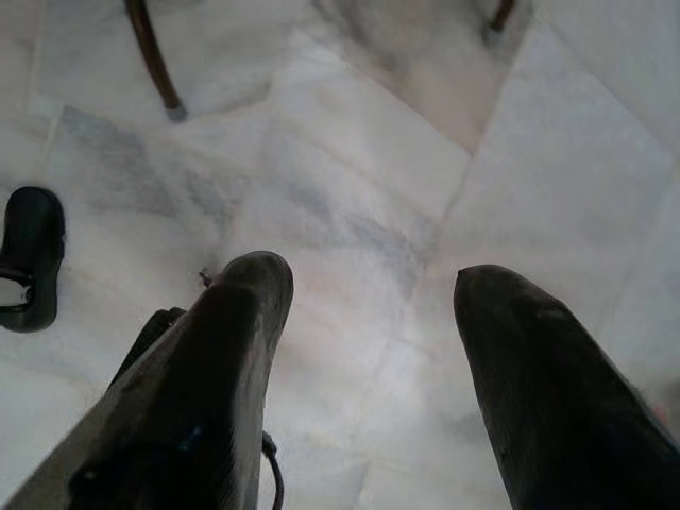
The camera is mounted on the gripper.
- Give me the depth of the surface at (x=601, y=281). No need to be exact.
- The surface at (x=601, y=281) has a depth from the camera of 69 cm.
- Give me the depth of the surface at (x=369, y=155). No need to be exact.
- The surface at (x=369, y=155) has a depth from the camera of 62 cm.
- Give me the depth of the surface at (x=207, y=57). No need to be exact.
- The surface at (x=207, y=57) has a depth from the camera of 58 cm.
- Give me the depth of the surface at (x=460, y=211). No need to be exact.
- The surface at (x=460, y=211) has a depth from the camera of 65 cm.
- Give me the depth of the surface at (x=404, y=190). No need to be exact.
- The surface at (x=404, y=190) has a depth from the camera of 63 cm.
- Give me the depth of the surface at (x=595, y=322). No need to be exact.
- The surface at (x=595, y=322) has a depth from the camera of 70 cm.
